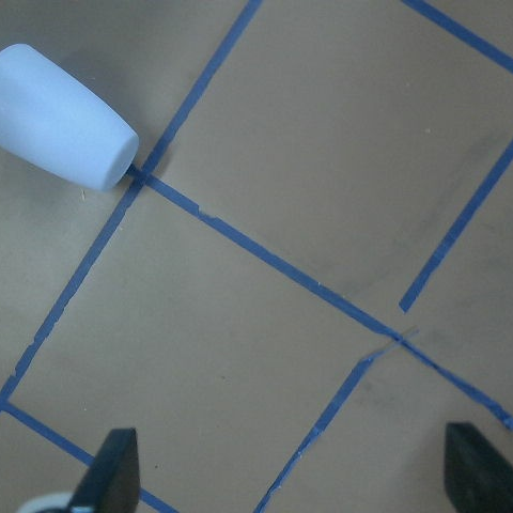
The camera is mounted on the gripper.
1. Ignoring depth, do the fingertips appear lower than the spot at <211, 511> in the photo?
no
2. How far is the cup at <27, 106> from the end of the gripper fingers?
299 mm
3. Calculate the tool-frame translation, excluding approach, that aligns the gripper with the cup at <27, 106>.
170 mm left and 144 mm up
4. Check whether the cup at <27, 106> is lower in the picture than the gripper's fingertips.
no
